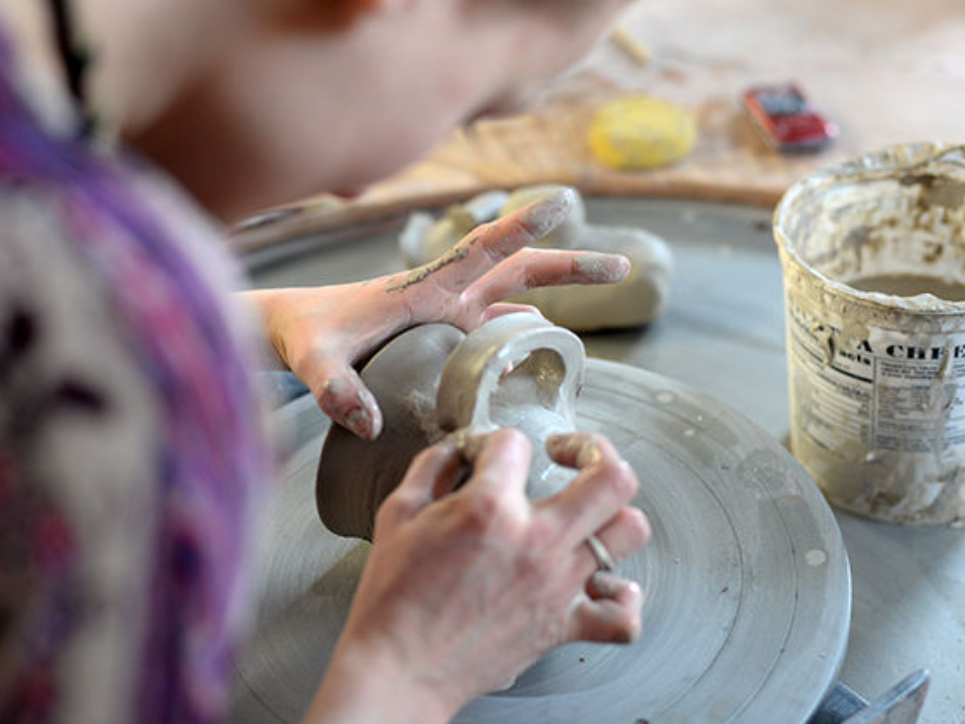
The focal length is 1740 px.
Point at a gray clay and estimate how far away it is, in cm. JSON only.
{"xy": [448, 405], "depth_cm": 77.2}
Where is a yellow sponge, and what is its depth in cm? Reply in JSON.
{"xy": [641, 132], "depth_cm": 121.4}
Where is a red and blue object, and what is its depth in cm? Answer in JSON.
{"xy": [787, 118], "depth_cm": 126.0}
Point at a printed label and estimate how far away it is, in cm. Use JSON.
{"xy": [891, 386], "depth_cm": 86.5}
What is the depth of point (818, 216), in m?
0.945
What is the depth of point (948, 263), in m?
0.962
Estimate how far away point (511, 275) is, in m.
0.880
